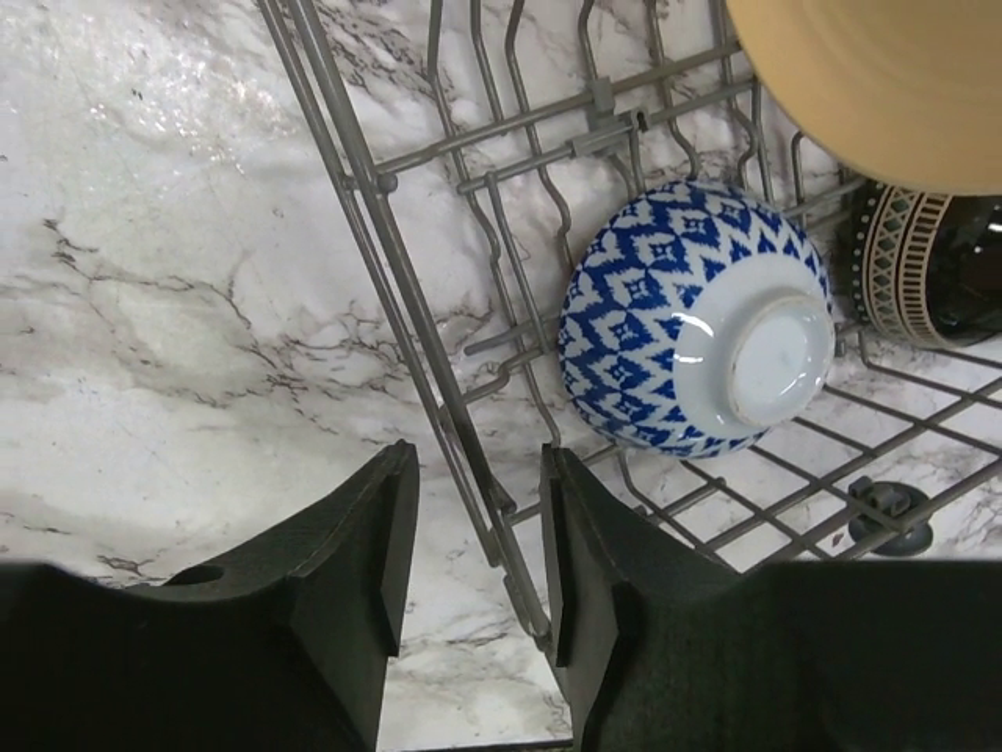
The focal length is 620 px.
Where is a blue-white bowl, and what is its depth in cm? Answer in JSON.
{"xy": [697, 332], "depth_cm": 20.6}
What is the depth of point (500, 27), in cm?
21.2
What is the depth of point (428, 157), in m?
0.21
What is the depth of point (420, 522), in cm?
26.5
